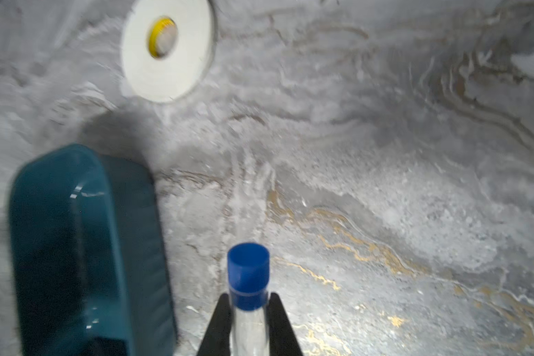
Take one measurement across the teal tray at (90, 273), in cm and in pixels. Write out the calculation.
True span ~ 16.7 cm
Edges: (14, 276), (164, 259)
Span in pixels = sqrt((164 - 14)**2 + (276 - 259)**2) = 151 px
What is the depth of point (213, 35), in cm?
23.2
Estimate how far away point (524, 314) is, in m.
0.150
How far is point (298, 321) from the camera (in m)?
0.204
